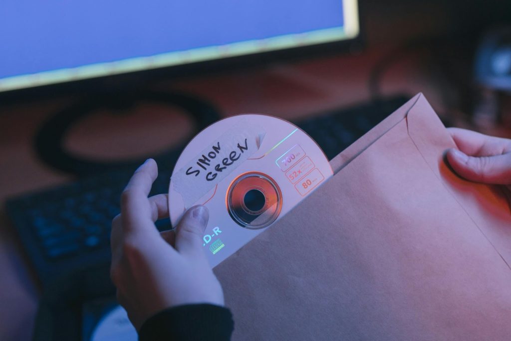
the cd disc at (245, 178)/the monitor stand farther from lens: The monitor stand
depth reading for the keyboard: 662 mm
the monitor stand at (114, 104) ↔ the keyboard at (94, 200) distance: 175 mm
distance from camera to the spot at (441, 55): 939 mm
